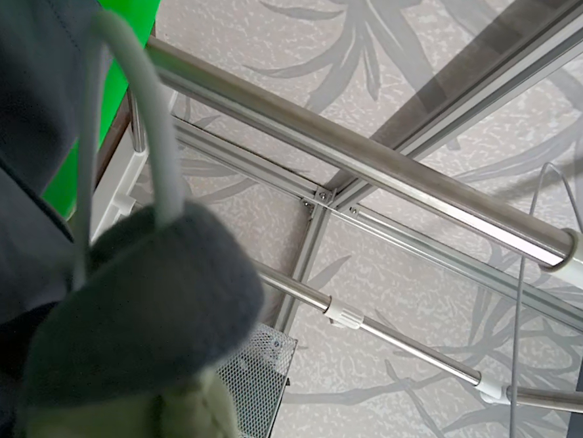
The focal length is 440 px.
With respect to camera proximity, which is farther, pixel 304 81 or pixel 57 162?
pixel 304 81

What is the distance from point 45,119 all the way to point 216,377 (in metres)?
0.131

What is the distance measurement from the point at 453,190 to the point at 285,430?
0.648 meters

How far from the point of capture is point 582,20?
40.5cm

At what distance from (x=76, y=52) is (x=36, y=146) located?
0.149ft

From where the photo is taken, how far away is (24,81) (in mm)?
150

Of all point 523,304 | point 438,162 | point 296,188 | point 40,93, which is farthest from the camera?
point 523,304

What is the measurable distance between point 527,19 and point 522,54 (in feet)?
0.121

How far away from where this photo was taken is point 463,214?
293 millimetres

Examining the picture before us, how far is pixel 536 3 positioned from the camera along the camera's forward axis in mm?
451

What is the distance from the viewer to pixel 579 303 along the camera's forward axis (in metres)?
0.993

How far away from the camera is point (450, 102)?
0.564 metres

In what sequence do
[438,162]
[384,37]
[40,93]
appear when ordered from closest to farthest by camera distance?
[40,93]
[384,37]
[438,162]

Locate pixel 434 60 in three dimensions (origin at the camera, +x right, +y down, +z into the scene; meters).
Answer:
(0.149, -0.164, 0.545)

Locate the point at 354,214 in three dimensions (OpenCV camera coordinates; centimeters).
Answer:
(11.0, -0.6, 90.9)

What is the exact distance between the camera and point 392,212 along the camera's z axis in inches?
35.41

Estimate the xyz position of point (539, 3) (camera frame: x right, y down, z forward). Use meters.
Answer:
(0.207, -0.175, 0.450)

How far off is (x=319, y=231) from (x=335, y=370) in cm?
24.5

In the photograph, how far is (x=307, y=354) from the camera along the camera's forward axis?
2.794 ft

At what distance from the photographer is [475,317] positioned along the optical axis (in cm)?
96.3

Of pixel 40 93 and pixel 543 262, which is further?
pixel 543 262

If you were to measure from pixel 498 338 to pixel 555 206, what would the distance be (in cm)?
33.8
